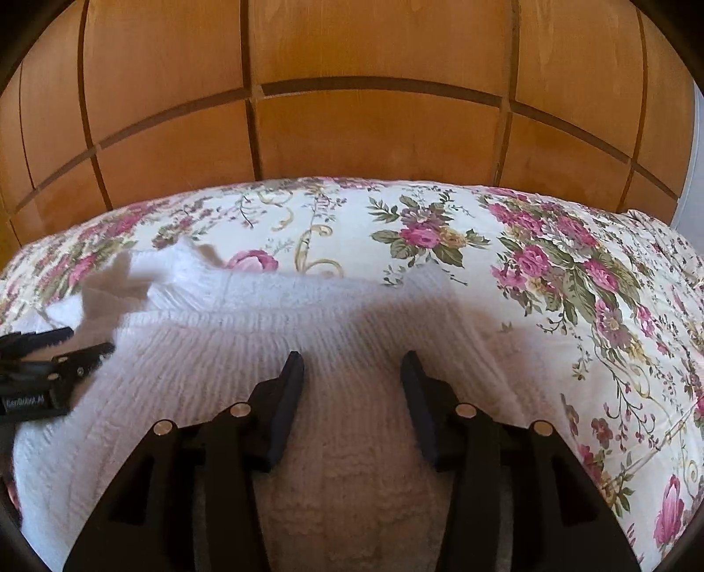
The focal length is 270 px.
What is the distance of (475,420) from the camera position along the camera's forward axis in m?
0.071

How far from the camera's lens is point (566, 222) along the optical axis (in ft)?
0.867

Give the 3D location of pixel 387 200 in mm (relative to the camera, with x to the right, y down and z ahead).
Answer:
(36, -96, 259)

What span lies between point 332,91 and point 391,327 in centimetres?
34.6

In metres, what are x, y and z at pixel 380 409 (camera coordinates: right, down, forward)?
(0.012, 0.049, 0.109)

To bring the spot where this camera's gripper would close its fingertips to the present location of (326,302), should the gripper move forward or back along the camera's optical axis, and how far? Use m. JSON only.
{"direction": "forward", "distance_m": 0.021}

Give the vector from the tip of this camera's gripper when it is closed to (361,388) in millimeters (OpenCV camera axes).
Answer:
(3, 5, -13)

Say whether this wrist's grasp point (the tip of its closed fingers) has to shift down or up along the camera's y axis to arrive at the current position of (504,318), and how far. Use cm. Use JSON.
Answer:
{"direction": "up", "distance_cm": 2.2}

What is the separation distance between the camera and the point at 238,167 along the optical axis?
0.376 metres

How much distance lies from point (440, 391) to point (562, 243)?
0.265m

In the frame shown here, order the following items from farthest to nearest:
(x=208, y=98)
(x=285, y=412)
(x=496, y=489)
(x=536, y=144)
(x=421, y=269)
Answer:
(x=536, y=144) > (x=208, y=98) > (x=421, y=269) > (x=285, y=412) > (x=496, y=489)

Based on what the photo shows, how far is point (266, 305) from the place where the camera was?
0.489ft

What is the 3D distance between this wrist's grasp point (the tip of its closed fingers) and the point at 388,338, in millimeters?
23

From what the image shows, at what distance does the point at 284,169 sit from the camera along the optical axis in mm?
384

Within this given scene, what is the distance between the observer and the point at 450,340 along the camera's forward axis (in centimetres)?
13.4

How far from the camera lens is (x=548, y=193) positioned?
0.385 metres

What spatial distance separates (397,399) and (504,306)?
106mm

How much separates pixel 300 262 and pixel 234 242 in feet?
0.222

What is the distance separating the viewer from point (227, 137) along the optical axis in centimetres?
33.8

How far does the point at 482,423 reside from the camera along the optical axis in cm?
6.9

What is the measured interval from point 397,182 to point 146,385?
32.3 cm

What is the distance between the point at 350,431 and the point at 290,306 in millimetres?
77

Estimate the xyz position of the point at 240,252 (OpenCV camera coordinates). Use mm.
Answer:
(-87, -34, 198)

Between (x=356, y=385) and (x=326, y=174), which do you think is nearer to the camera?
(x=356, y=385)

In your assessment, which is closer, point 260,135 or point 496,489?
point 496,489

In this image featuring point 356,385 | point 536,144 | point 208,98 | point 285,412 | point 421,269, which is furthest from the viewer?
point 536,144

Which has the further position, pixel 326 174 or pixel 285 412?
pixel 326 174
